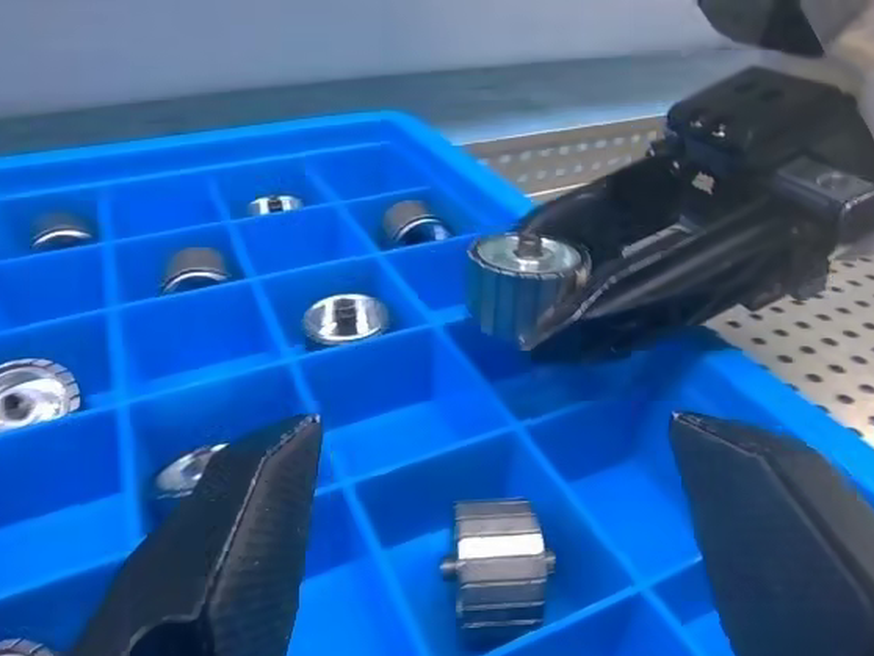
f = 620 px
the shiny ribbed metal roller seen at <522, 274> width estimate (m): 0.031
